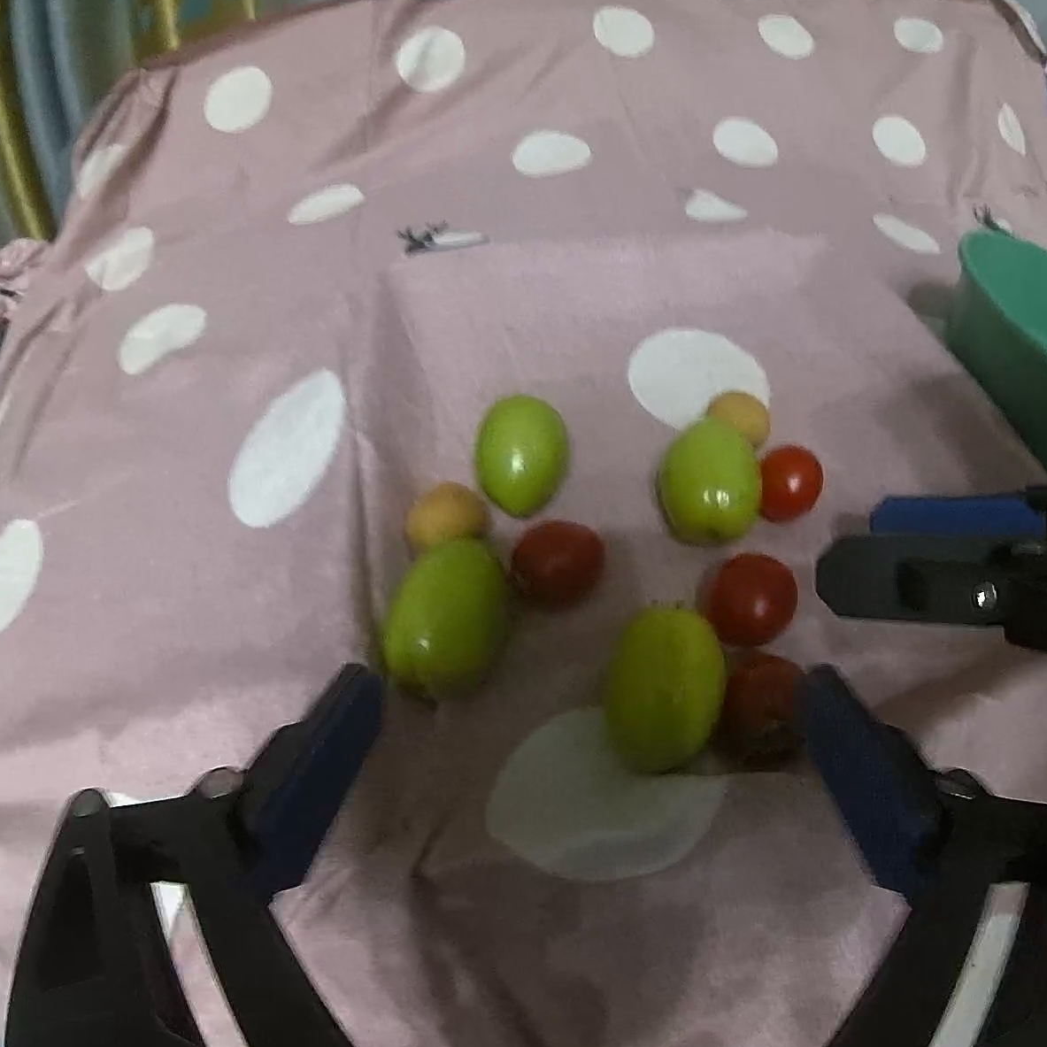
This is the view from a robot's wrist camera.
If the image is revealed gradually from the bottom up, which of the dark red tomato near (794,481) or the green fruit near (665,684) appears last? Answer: the dark red tomato
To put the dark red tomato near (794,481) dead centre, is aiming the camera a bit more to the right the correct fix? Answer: yes
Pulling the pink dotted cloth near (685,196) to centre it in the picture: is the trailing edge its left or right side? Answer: right
